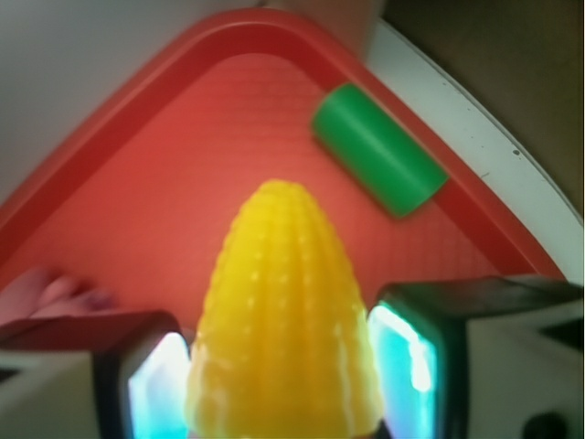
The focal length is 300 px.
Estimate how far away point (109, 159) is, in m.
0.174
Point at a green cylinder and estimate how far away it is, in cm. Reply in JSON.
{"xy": [368, 142], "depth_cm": 13.7}
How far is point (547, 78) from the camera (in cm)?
12.4
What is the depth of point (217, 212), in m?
0.166
